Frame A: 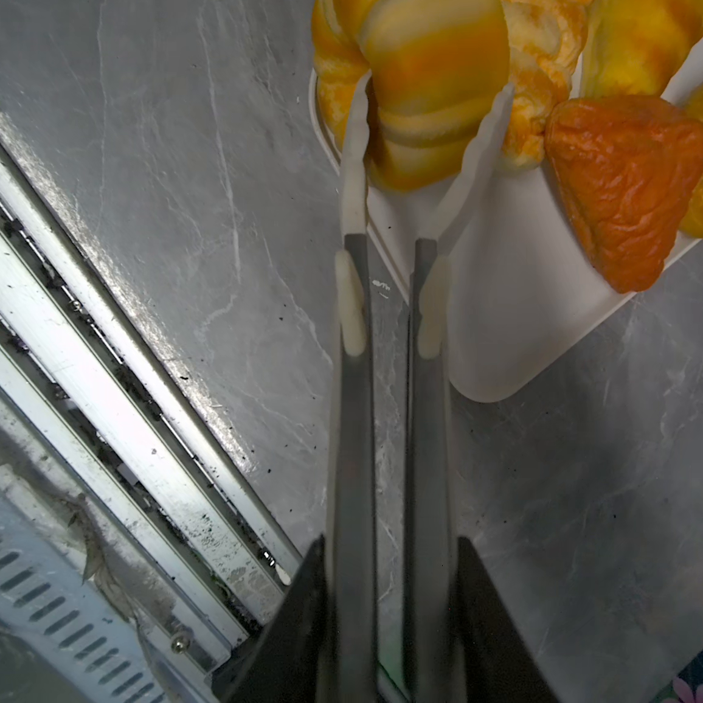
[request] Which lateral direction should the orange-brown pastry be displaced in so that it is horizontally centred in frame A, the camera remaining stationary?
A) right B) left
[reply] B)
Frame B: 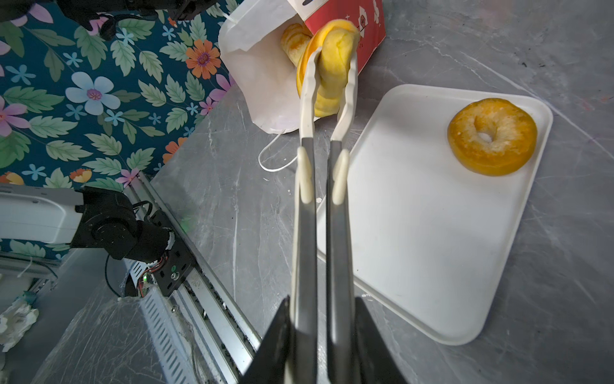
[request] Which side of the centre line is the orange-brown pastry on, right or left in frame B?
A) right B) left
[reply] A)
